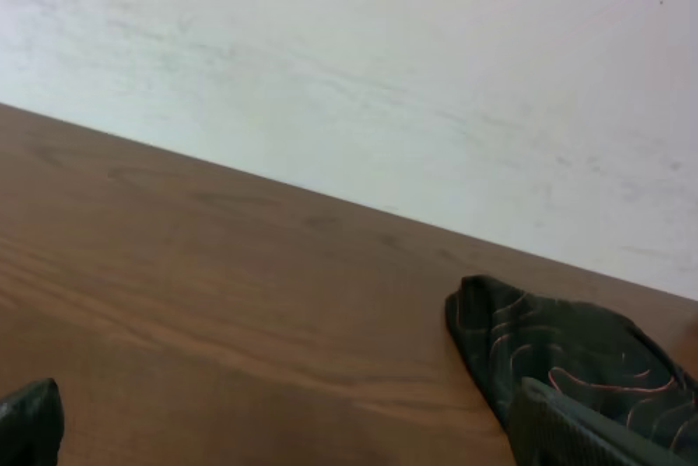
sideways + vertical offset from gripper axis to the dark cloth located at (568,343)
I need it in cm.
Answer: 22.8 cm right, 14.7 cm down
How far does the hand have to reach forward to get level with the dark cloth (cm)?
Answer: 22.8 cm
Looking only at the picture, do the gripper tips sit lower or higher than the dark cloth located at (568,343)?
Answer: lower
